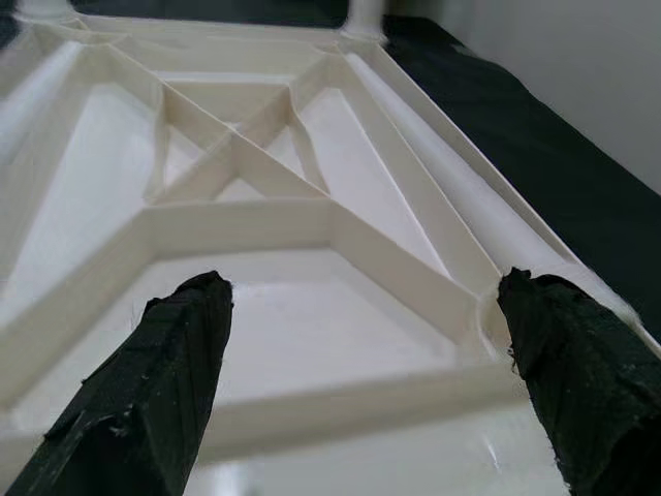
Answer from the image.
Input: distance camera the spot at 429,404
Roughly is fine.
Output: About 0.16 meters
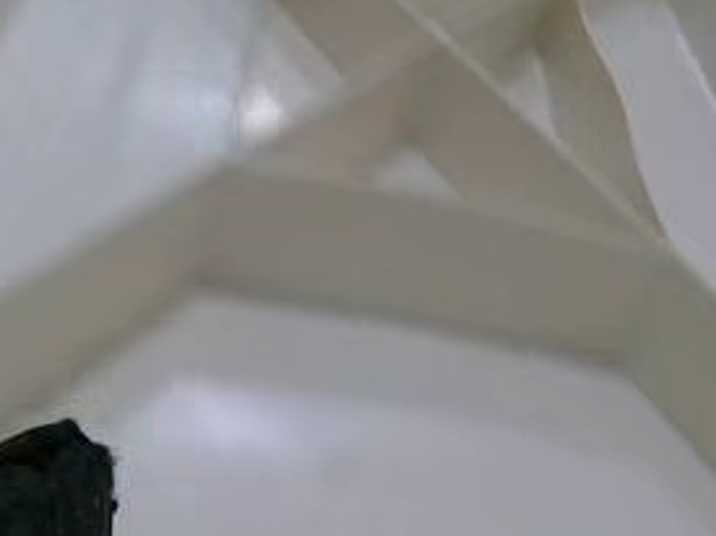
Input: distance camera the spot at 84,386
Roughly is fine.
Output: About 0.19 meters
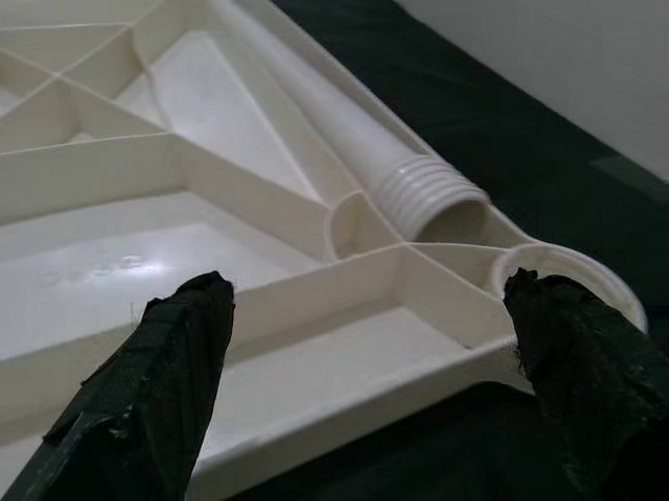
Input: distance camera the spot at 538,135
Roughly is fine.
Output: About 0.32 meters
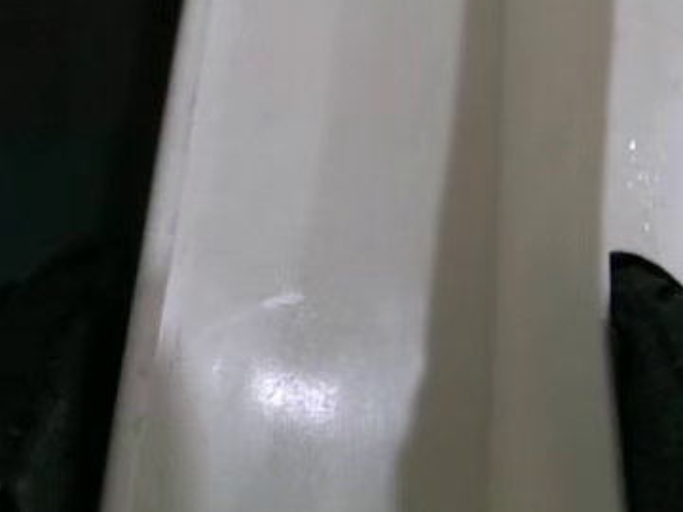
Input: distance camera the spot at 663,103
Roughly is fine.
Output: About 0.16 meters
